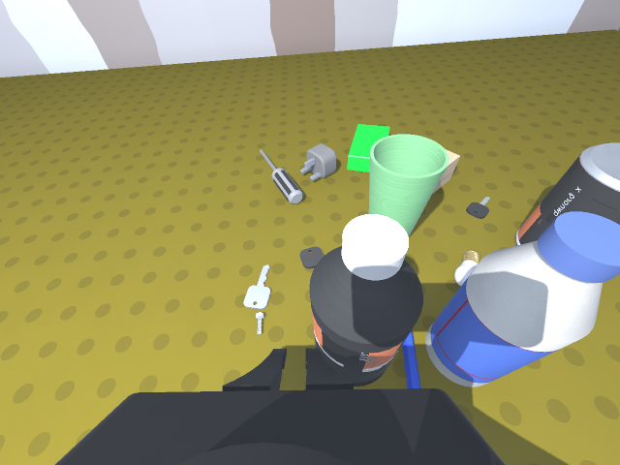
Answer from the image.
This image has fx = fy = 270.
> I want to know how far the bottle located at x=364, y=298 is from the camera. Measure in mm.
131 mm
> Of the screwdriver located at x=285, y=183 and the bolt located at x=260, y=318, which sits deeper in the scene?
The screwdriver
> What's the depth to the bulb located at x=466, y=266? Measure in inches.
10.2 in
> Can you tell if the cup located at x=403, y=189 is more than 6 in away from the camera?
Yes
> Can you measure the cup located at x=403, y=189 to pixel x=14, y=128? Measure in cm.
78.1 cm
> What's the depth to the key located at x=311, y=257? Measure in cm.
29.9 cm
